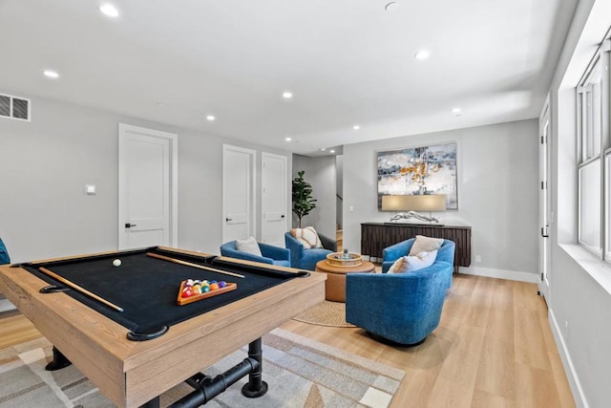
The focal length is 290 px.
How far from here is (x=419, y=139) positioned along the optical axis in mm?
5391

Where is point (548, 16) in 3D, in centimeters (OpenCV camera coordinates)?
(160, -123, 194)

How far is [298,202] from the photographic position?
26.0 ft

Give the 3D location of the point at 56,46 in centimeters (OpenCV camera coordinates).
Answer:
(-195, -123, 231)

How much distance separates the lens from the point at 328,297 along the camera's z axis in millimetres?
3559

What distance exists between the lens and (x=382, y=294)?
8.14 feet

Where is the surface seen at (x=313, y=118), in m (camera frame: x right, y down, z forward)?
(0.12, -1.25, 4.32)

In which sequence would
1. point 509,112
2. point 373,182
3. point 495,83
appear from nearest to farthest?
point 495,83 → point 509,112 → point 373,182

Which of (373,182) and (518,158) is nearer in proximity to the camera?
(518,158)

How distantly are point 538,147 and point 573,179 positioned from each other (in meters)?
2.34

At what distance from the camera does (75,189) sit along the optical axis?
3.73 metres

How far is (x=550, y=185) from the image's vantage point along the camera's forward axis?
117 inches

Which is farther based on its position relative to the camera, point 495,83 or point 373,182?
point 373,182

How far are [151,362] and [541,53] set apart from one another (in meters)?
3.35

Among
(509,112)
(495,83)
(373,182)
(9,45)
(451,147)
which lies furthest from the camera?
(373,182)

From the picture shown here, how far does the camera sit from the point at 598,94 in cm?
204

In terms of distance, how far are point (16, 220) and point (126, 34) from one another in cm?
268

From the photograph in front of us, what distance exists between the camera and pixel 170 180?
476cm

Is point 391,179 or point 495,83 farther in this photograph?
point 391,179

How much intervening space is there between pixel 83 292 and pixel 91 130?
3236 millimetres

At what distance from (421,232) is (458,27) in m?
3.50

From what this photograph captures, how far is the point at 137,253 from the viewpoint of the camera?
110 inches

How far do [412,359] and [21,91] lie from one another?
4.77m
